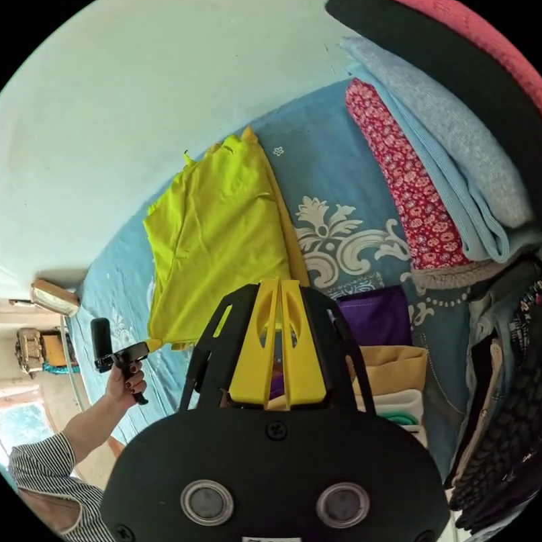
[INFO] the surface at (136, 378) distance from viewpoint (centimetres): 25.5
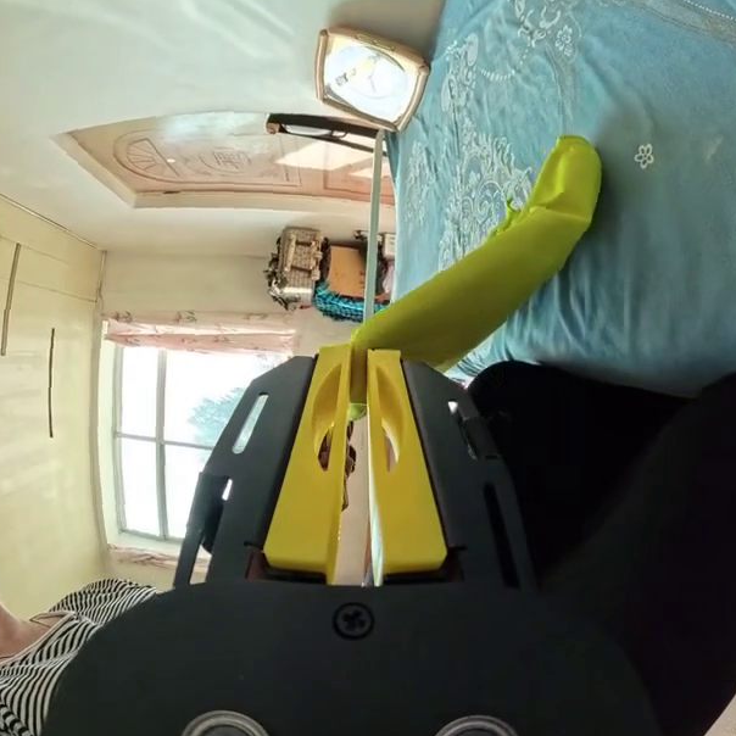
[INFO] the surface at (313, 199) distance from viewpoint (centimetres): 262.0
